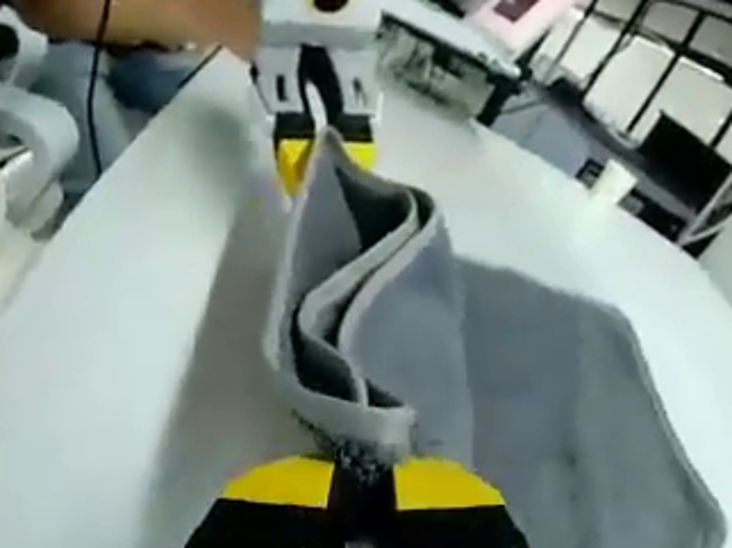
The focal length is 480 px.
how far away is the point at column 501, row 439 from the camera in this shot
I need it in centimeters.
approximately 22.6 cm
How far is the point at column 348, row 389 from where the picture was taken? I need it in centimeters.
approximately 12.6 cm
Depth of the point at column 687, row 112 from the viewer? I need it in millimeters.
approximately 3203 mm
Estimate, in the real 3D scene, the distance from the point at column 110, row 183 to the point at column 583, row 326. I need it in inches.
approximately 13.5 in
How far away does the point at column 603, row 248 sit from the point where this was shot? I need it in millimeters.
approximately 628 mm
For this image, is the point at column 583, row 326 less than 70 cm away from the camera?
yes
